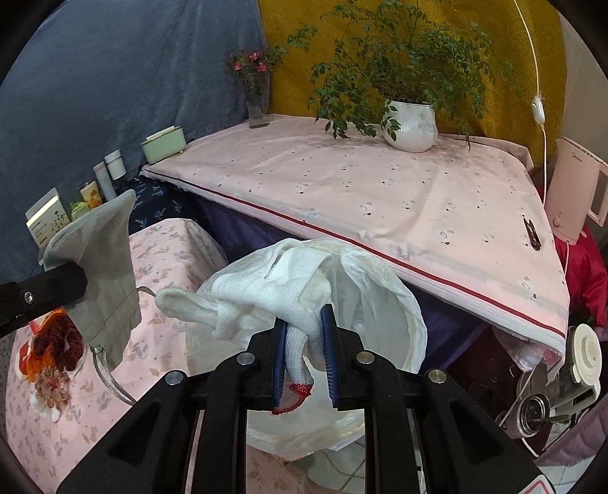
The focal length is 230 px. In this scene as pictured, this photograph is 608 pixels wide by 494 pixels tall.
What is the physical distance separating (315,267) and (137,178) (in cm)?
117.0

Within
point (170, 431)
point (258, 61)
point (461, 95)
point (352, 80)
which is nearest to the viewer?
point (170, 431)

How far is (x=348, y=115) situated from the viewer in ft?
1.748

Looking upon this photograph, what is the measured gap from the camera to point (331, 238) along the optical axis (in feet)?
1.054

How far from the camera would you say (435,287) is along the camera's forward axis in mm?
243

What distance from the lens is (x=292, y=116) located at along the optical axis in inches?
42.10

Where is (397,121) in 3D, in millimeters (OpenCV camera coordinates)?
(231, -339, 494)

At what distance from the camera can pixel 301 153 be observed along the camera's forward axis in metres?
0.575

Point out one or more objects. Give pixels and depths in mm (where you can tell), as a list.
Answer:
- black clip (532, 234)
- pale kettle (574, 198)
- grey sock (103, 274)
- red cuff (301, 395): 93 mm
- potted plant (409, 122): 481 mm
- flower vase (258, 99): 952 mm

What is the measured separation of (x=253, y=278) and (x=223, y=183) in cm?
41.6

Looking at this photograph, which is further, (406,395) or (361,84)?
(361,84)

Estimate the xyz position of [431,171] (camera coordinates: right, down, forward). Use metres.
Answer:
(0.276, -0.183, 0.440)

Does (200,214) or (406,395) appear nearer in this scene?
(406,395)

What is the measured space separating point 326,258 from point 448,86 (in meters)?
0.515

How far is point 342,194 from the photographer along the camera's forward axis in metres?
0.380

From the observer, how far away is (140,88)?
2.134 ft

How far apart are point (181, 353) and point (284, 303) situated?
0.658ft

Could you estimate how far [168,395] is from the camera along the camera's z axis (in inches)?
2.14
